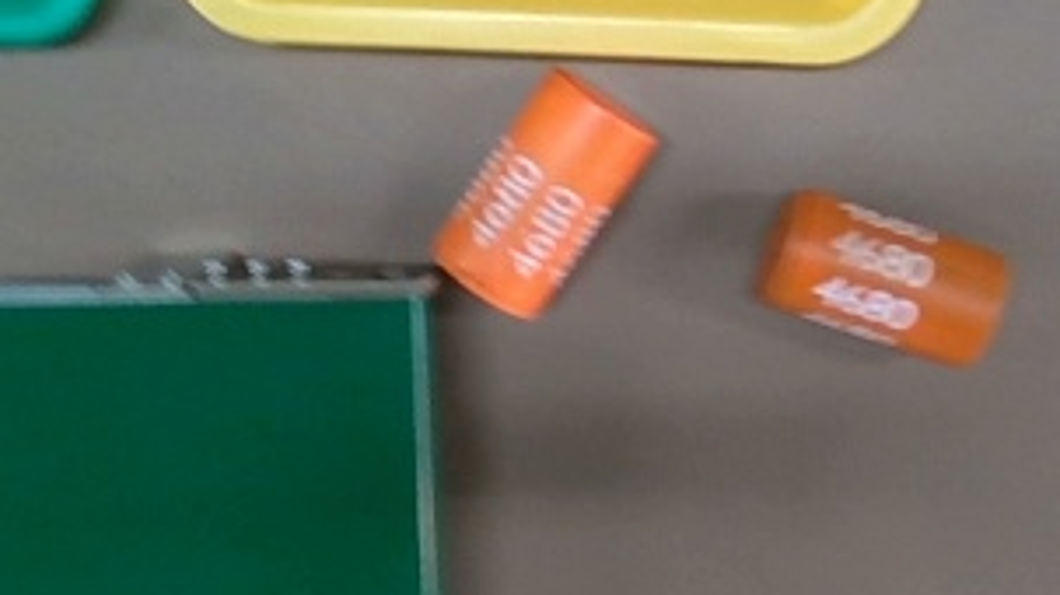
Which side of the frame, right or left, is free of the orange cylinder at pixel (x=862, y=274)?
left
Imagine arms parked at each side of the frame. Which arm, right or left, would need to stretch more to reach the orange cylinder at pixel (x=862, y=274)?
left
